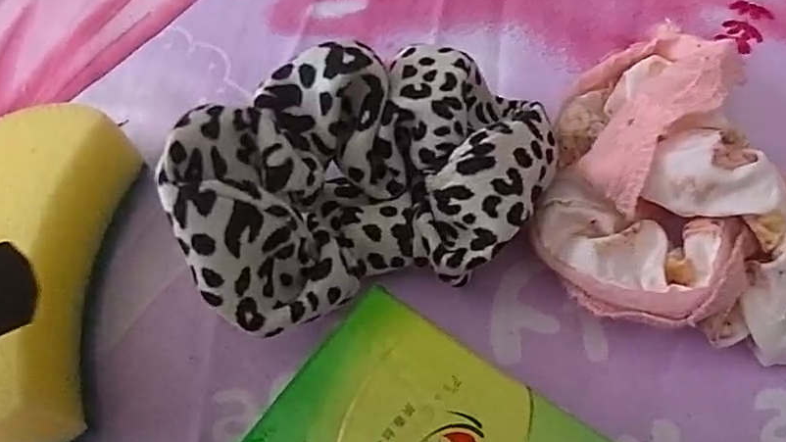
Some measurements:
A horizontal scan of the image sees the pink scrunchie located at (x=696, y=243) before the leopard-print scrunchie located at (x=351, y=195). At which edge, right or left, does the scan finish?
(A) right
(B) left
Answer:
B
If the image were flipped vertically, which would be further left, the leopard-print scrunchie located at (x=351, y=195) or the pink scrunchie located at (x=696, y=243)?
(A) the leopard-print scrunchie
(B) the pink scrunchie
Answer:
A
